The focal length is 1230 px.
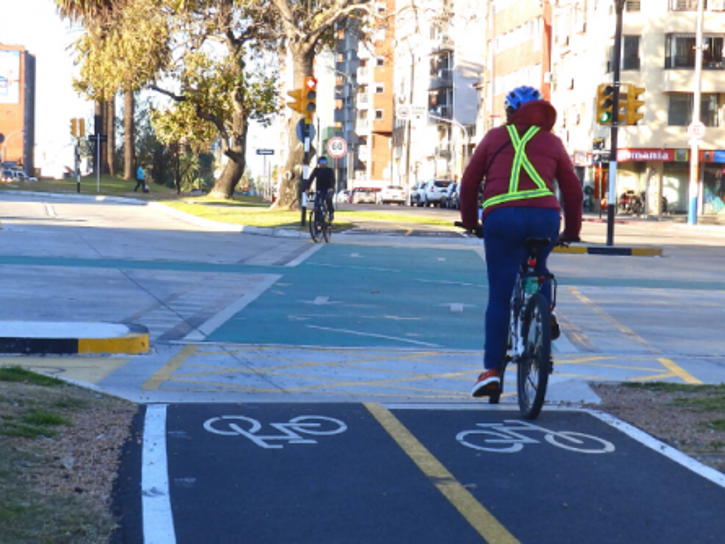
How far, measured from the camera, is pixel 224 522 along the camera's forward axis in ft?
15.5

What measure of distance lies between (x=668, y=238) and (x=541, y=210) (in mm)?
30382

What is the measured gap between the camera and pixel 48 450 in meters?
5.76

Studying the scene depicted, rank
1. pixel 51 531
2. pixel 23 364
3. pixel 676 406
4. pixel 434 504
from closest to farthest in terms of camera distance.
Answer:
pixel 51 531, pixel 434 504, pixel 676 406, pixel 23 364

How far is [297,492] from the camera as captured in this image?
5.25 metres

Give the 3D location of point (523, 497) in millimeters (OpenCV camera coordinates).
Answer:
(684, 959, 5257)

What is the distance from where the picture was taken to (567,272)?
2078 centimetres

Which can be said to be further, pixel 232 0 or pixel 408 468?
pixel 232 0

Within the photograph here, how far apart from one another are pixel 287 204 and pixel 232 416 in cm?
3295

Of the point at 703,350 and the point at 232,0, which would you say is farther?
the point at 232,0

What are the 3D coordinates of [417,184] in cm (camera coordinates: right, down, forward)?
(348, -550, 7765)

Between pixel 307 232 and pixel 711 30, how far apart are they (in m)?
40.3

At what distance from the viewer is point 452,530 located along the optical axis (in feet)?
15.4

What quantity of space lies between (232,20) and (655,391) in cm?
3635

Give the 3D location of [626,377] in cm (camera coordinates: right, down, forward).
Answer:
(203, 81, 958)

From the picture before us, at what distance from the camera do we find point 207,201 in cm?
4862

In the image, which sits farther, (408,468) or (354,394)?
(354,394)

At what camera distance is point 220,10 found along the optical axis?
41.9 metres

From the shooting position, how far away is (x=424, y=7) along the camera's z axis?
37301 millimetres

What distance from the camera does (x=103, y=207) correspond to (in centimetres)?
4077

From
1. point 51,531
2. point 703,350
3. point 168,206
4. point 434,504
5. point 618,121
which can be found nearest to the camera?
point 51,531

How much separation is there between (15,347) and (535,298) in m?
4.50

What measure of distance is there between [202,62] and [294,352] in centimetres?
3451
